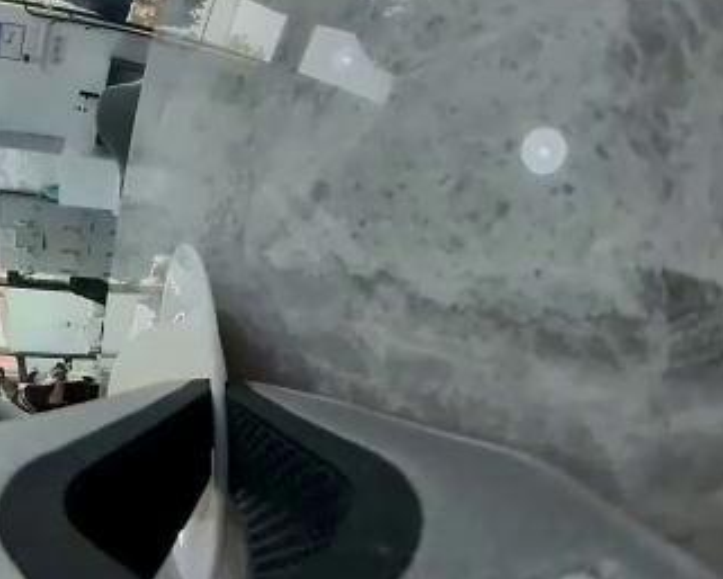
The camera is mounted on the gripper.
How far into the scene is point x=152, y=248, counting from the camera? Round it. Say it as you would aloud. twenty-six centimetres
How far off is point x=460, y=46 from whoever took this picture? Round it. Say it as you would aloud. seven centimetres
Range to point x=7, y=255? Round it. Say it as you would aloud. two hundred two centimetres
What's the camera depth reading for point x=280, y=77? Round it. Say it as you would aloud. twelve centimetres
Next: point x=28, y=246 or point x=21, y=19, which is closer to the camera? point x=21, y=19
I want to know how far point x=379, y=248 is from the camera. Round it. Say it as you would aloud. nine centimetres
